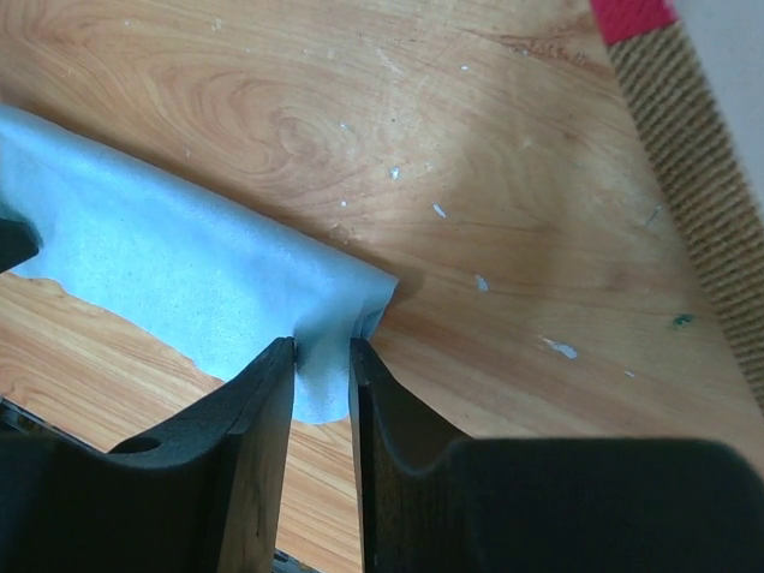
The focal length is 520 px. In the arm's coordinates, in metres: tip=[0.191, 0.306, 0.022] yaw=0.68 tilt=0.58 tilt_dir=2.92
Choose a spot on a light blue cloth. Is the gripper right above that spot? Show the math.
Light blue cloth: at (156, 249)
Spot straight below the gripper: (321, 351)
Gap right in the image ≈ -0.056 m
Gap up in the image ≈ 0.023 m
Image right, in the arm's axes = (cos(yaw), sin(yaw)) = (cos(0.68), sin(0.68)) = (0.778, 0.629)
Image up, in the arm's axes = (-sin(yaw), cos(yaw)) = (-0.629, 0.778)
Move = gap right × image right + gap up × image up = -0.056 × (0.778, 0.629) + 0.023 × (-0.629, 0.778) = (-0.058, -0.017) m
New position = tip + move = (0.191, 0.306) + (-0.058, -0.017) = (0.133, 0.289) m
Length of the move = √((-0.058)² + (-0.017)²) = 0.060 m
Lined up (within 0.02 m)? 0.060 ≥ 0.02, so no
